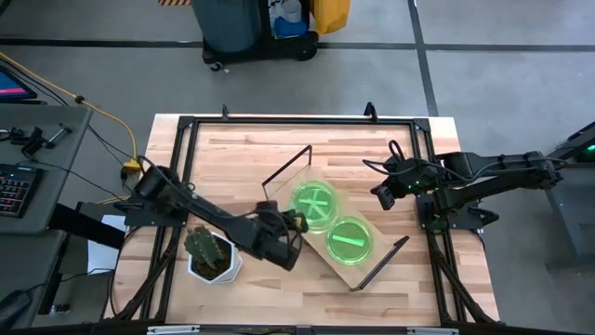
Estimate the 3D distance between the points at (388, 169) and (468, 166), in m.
0.18
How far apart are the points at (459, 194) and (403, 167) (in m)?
0.31
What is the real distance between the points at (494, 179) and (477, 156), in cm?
19.6
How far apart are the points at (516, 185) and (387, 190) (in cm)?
35.2
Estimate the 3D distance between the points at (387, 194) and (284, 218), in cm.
28.4
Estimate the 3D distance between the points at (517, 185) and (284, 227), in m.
0.63
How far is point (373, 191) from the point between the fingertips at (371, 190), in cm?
1.2
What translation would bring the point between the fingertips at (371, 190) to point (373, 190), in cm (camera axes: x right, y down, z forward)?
0.2, -0.1, -1.4
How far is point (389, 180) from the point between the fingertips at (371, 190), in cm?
6.5
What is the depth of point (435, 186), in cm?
71.9
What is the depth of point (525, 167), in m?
0.68
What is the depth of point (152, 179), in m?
0.67
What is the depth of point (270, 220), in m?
0.79
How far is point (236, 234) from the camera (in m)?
0.68
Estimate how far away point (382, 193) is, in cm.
74.3
